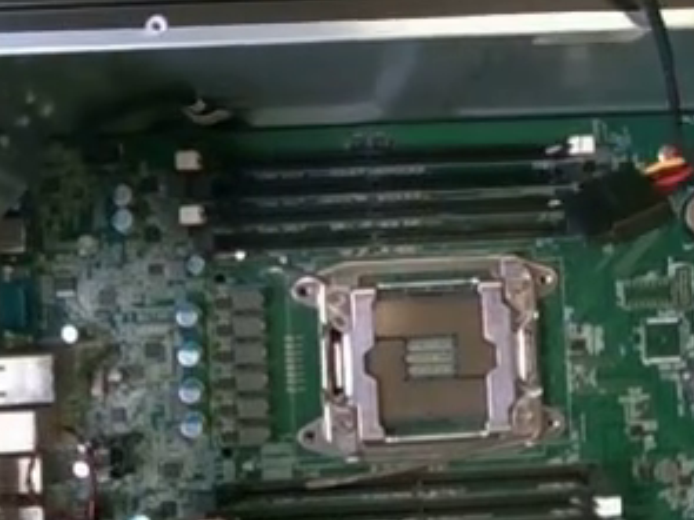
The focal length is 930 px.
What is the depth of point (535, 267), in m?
0.365
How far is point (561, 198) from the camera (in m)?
0.364
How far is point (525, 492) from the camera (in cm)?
35.9
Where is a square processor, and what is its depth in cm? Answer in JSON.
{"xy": [426, 340], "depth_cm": 36.2}
